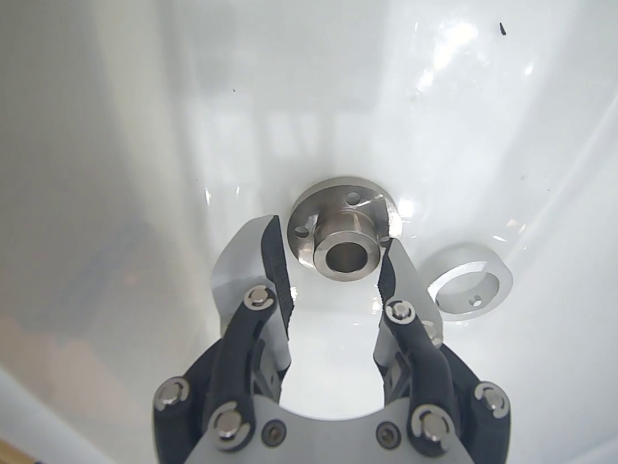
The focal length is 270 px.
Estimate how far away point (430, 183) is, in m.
0.126
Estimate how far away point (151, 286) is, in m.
0.131
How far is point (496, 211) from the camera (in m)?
0.136
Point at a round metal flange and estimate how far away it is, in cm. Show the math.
Pixel: (341, 223)
Edges: (311, 268), (374, 183)
Span in the image = √((374 − 311)² + (268 − 183)²) = 106 px
True span ≈ 4.8 cm
Distance = focal length × true span ÷ span in the image = 270 × 4.8 ÷ 106 = 12.2 cm
